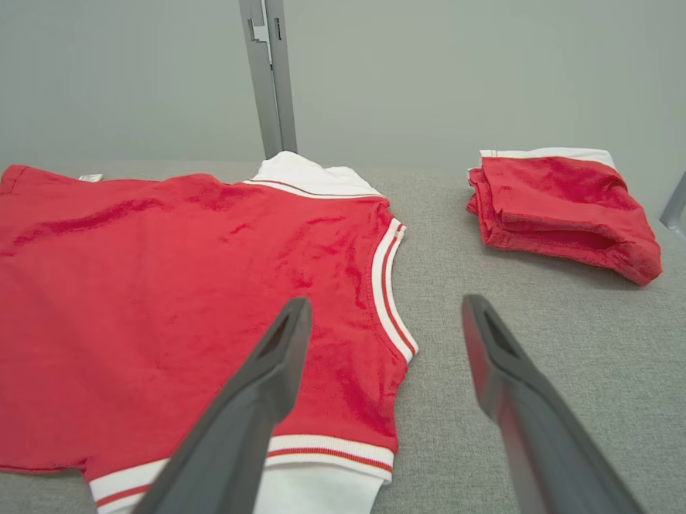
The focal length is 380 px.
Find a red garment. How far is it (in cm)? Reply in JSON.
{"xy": [552, 203], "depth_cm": 33.5}
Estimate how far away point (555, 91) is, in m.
0.739
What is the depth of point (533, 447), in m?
0.067
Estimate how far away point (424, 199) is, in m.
0.418
